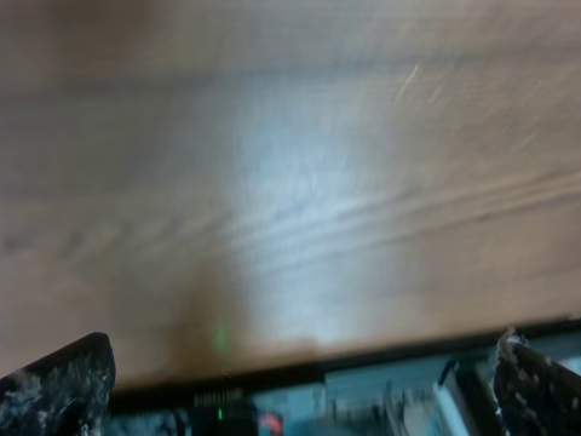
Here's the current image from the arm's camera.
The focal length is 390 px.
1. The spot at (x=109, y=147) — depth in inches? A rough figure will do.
~8 inches
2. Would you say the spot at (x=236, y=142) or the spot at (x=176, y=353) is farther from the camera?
The spot at (x=176, y=353)
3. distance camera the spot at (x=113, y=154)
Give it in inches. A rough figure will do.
~9 inches
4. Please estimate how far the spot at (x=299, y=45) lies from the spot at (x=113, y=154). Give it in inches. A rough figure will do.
~5 inches
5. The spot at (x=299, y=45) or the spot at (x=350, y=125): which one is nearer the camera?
The spot at (x=299, y=45)
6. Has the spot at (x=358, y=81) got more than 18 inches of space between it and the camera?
Nope
